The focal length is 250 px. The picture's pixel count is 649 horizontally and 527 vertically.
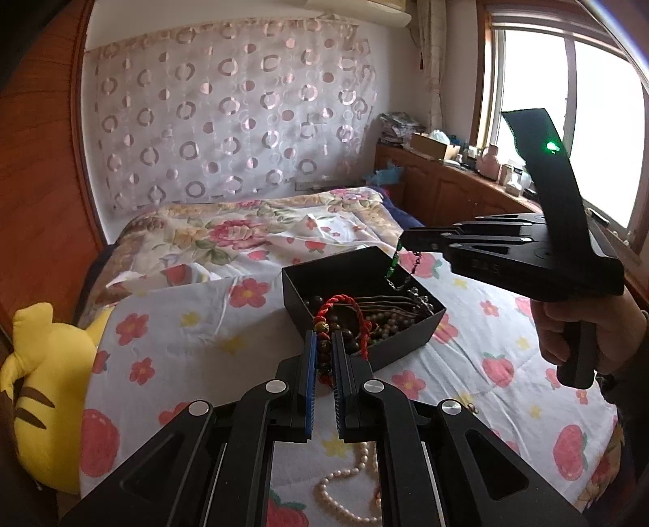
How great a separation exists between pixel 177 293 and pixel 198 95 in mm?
1764

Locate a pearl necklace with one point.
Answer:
(345,493)

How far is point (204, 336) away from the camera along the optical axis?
25.3cm

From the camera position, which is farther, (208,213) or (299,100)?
(299,100)

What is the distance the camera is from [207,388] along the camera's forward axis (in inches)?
8.03

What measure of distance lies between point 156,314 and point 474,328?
1.363ft

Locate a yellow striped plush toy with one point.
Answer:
(37, 381)

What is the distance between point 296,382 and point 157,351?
0.762 ft

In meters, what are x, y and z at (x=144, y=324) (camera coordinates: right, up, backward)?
(-0.228, -0.062, -0.254)

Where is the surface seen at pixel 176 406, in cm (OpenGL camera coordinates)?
(-13.9, -12.3, -18.2)

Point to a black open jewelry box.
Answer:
(418,326)

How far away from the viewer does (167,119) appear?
127.2 centimetres

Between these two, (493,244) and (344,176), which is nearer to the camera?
(493,244)

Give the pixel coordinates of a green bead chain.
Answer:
(392, 268)

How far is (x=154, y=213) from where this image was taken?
101.3 cm

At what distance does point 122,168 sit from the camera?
1.304m

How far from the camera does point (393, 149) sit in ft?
6.016

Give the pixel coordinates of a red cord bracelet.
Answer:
[343,302]

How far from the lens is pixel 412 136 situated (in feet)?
5.341

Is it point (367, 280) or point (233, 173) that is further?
point (233, 173)

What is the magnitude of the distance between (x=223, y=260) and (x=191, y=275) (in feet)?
0.850

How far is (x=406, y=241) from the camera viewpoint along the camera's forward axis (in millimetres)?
207
